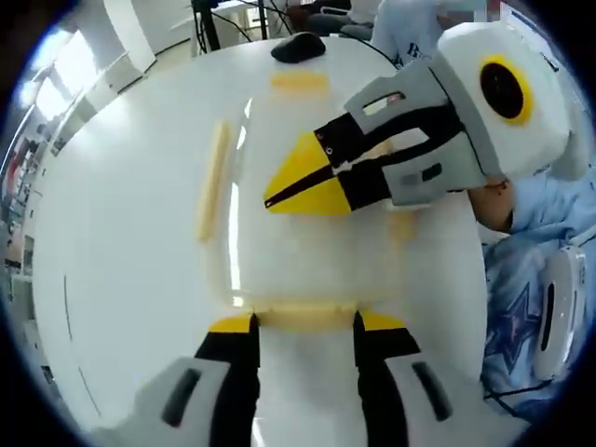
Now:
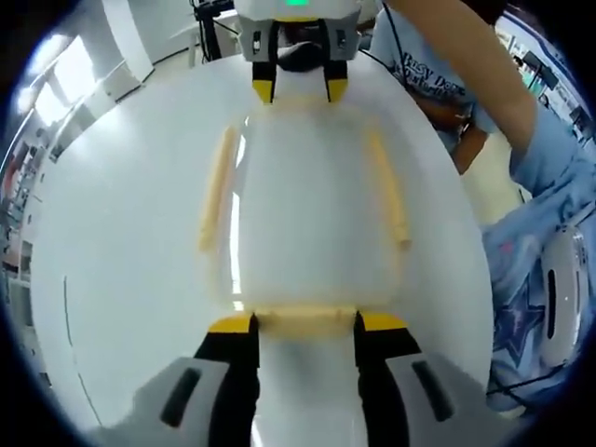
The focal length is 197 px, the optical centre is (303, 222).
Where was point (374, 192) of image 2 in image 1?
hidden
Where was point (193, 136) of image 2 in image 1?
[191, 128]
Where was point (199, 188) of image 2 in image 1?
[197, 181]
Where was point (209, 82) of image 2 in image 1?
[207, 73]
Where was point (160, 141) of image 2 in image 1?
[158, 133]
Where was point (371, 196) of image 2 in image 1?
hidden
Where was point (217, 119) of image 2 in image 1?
[215, 110]
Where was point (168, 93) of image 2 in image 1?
[166, 85]
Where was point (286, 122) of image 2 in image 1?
[286, 113]
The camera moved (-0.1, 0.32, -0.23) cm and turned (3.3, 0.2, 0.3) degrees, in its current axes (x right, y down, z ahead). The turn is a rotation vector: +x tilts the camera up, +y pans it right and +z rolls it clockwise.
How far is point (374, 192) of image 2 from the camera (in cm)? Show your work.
Same point in image 1: hidden, so can't triangulate
Estimated depth ≈ 15.3 cm
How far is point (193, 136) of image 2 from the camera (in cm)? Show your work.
Same point in image 1: (191, 128)
Lens distortion: too large to triangulate
Estimated depth ≈ 18.3 cm
